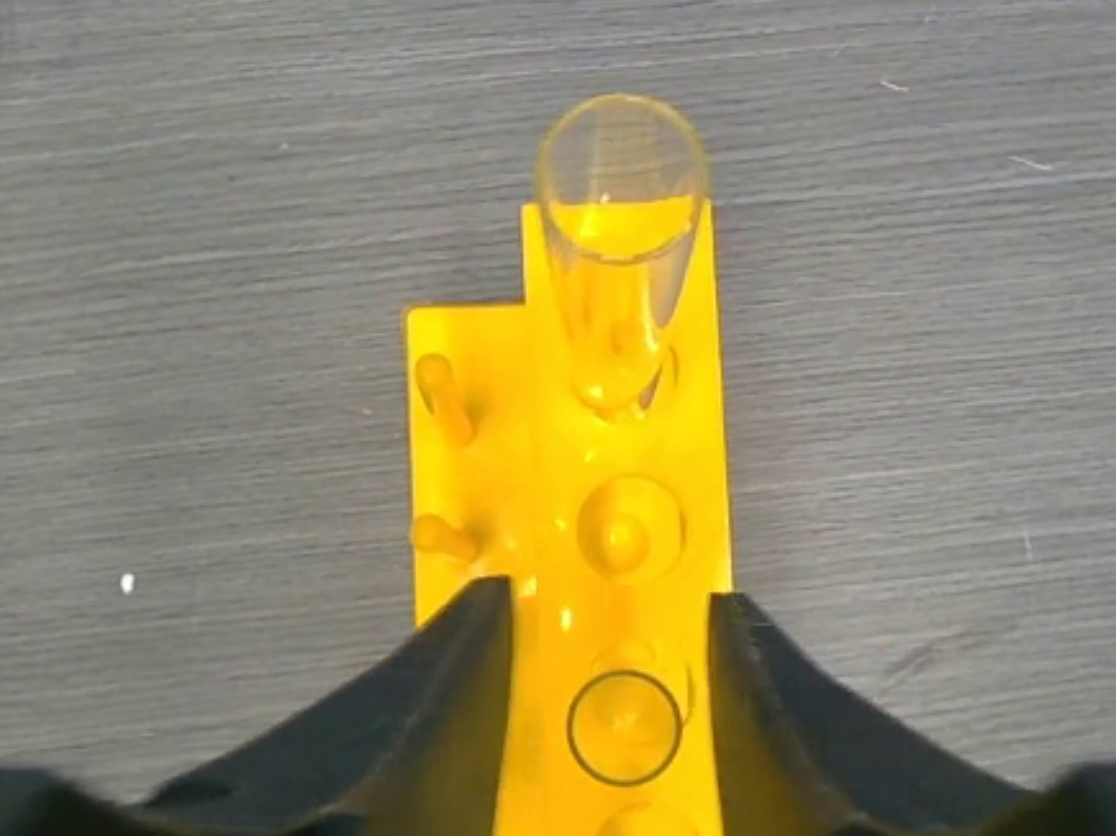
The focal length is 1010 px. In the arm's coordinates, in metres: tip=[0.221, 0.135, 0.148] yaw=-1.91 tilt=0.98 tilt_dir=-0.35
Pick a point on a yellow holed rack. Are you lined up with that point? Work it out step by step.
Yellow holed rack: pixel (617, 532)
Where the gripper would land, going straight down: (609, 620)
Gap right in the image ≈ 0.002 m
Gap up in the image ≈ 0.016 m
Image right, in the arm's axes = (cos(yaw), sin(yaw)) = (cos(-1.91), sin(-1.91)) = (-0.333, -0.943)
Image up, in the arm's axes = (-sin(yaw), cos(yaw)) = (0.943, -0.333)
Move = gap right × image right + gap up × image up = 0.002 × (-0.333, -0.943) + 0.016 × (0.943, -0.333) = (0.014, -0.007) m
Target = tip + move = (0.221, 0.135) + (0.014, -0.007) = (0.235, 0.128) m
Distance to move = √(0.014² + (-0.007)²) = 0.016 m
Lined up (within 0.02 m)? 0.016 < 0.02, so yes
